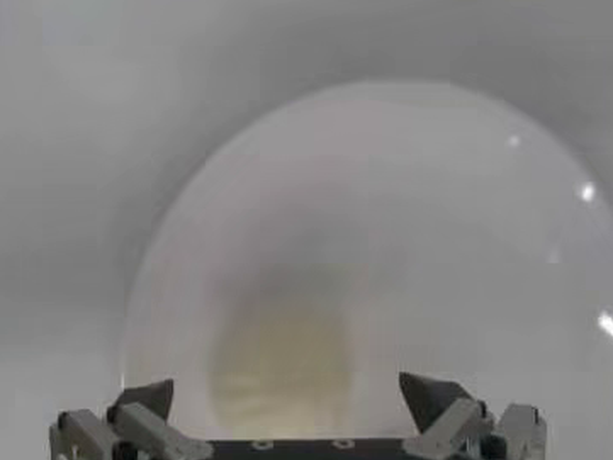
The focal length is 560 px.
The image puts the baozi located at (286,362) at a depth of 32.3 cm.
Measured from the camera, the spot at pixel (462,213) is 34.6 cm away.
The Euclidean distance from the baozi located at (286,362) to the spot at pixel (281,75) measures 16.6 cm.
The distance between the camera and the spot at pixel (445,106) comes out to 32.7 cm.
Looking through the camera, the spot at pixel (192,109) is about 31.6 cm away.
